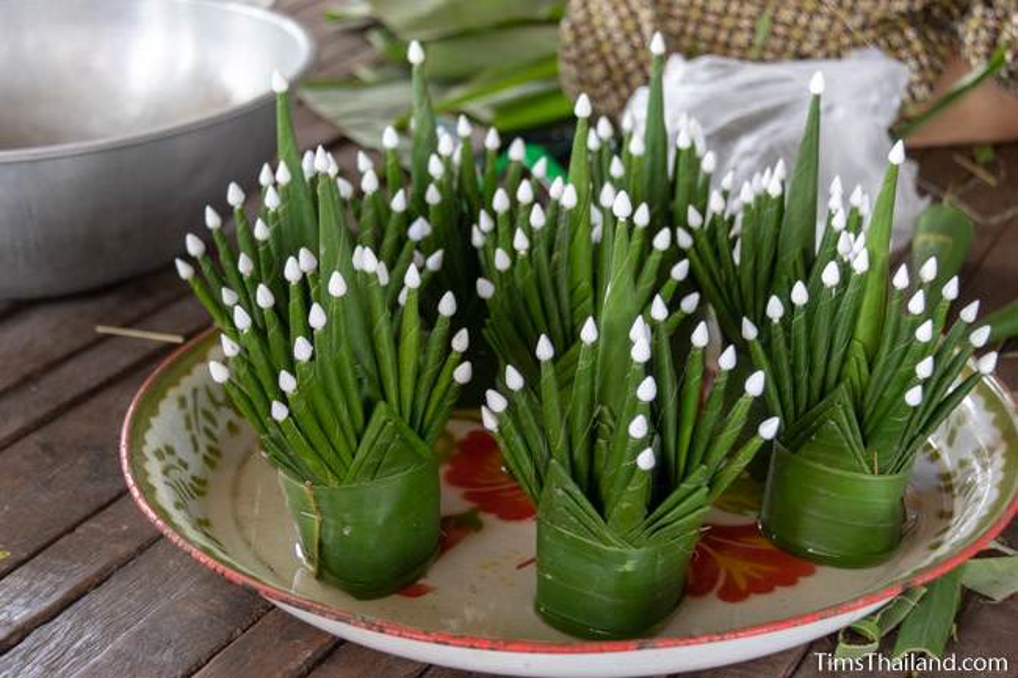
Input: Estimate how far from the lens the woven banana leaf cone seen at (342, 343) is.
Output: 794 millimetres
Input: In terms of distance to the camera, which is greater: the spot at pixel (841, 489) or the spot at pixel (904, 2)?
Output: The spot at pixel (904, 2)
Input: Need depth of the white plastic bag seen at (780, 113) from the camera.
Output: 1208 millimetres
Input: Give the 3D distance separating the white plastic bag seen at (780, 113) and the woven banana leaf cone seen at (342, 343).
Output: 489 millimetres
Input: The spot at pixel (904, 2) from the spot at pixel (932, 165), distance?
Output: 105 millimetres
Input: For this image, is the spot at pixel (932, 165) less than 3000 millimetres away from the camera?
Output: Yes
